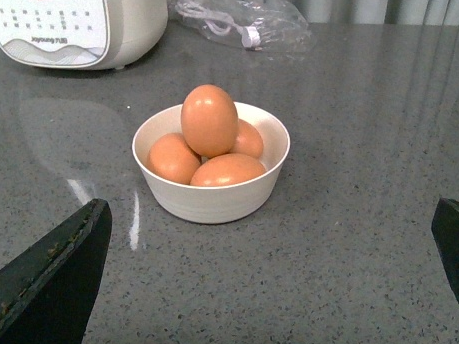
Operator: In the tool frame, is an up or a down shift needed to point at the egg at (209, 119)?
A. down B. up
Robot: A. down
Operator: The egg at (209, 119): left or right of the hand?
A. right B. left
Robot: B. left
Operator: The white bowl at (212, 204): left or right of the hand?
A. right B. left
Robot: B. left
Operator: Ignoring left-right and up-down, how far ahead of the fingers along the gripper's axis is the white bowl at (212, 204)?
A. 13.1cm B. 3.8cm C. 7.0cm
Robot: A. 13.1cm
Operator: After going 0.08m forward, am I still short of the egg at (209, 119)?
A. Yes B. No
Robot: A. Yes
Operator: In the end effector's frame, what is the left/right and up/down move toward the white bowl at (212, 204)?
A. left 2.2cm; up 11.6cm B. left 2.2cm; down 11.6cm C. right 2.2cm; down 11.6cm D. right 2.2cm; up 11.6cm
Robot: B. left 2.2cm; down 11.6cm
